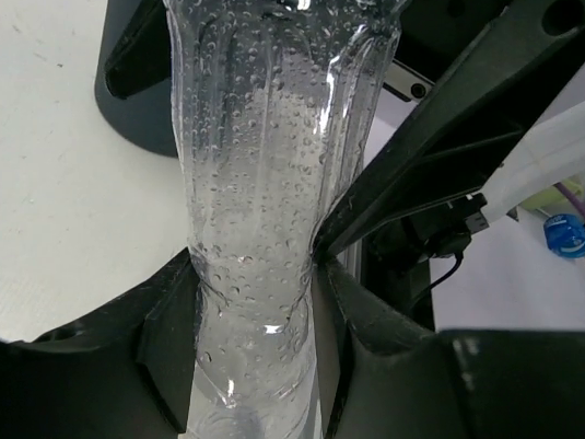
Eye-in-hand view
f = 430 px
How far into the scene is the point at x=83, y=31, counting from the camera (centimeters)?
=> 49.7cm
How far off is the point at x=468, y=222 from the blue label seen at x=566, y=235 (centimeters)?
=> 48.9cm
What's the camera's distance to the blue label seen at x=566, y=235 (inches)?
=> 31.7in
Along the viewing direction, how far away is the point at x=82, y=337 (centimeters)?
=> 7.0cm
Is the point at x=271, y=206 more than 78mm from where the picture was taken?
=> Yes
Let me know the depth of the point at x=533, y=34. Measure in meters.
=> 0.102m
